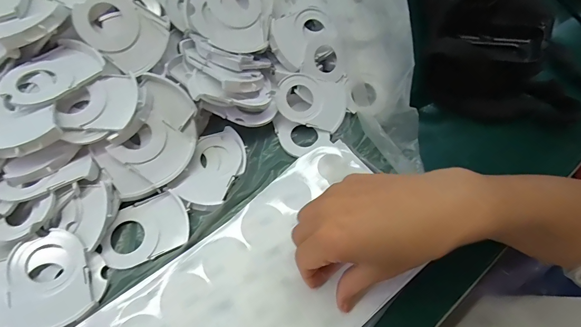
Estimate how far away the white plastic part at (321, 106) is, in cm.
34.1
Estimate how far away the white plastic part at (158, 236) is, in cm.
28.2
